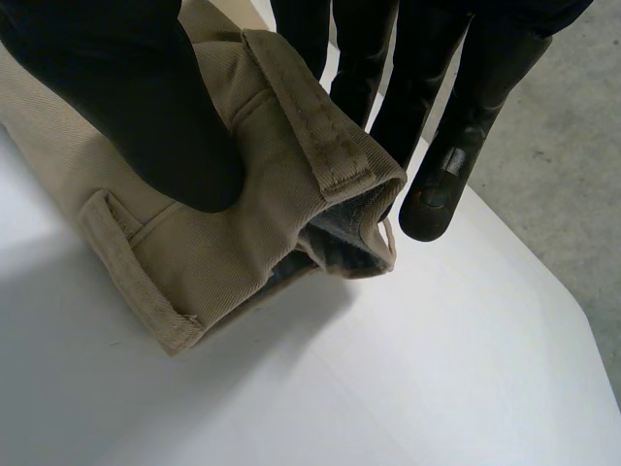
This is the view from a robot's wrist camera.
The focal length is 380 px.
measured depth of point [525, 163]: 598 mm.
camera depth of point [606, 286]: 604 mm.
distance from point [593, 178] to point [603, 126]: 74 mm.
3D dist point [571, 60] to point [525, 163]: 151 mm.
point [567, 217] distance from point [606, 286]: 130 mm.
